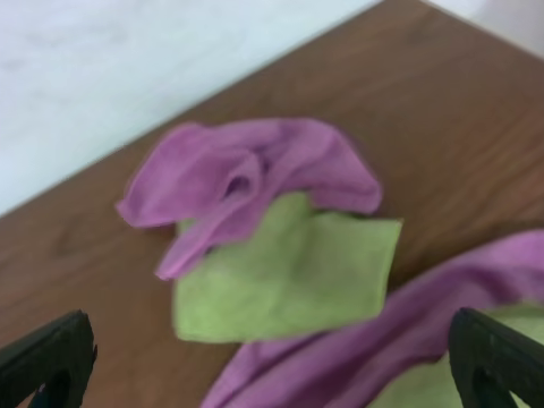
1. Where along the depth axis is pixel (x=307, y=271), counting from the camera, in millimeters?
277 mm
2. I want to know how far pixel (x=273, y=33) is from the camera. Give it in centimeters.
46.2 cm
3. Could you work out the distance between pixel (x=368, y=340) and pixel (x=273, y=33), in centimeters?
37.7 cm
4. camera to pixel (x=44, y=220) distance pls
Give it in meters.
0.402 m
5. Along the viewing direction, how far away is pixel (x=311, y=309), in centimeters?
26.1 cm
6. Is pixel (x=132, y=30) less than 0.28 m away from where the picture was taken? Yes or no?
no
